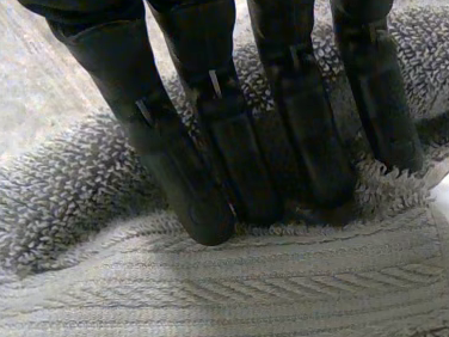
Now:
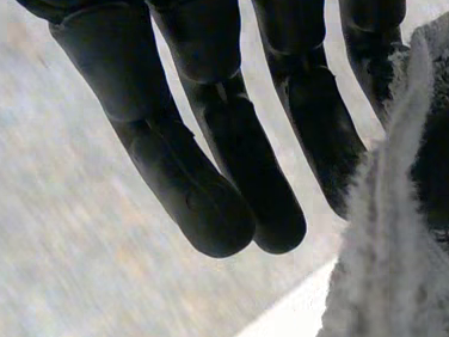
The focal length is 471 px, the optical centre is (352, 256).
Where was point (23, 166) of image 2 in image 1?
out of view
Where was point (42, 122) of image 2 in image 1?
out of view
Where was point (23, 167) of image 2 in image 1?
out of view
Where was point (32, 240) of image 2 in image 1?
out of view
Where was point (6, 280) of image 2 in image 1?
out of view
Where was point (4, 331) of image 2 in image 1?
out of view
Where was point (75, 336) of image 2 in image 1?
out of view
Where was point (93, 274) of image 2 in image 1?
out of view
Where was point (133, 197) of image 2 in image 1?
out of view
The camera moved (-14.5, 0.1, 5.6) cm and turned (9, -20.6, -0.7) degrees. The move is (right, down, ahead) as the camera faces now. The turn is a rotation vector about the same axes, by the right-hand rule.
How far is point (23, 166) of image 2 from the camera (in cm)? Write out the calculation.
In image 1: out of view, so can't triangulate
Estimated depth ≈ 50.4 cm
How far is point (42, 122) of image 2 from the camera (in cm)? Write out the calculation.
In image 1: out of view, so can't triangulate
Estimated depth ≈ 50.5 cm
